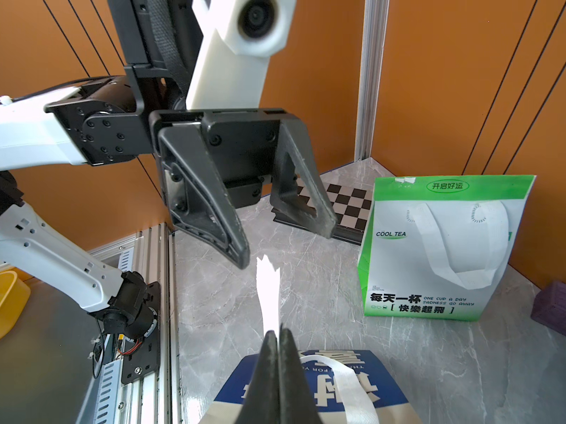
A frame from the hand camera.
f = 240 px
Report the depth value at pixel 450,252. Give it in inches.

14.6 inches

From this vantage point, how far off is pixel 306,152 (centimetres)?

15.3 centimetres

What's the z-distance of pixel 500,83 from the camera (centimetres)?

43.8 centimetres

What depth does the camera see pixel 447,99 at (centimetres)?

53.7 centimetres

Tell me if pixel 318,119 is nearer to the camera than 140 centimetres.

yes

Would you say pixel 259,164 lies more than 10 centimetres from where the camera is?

yes

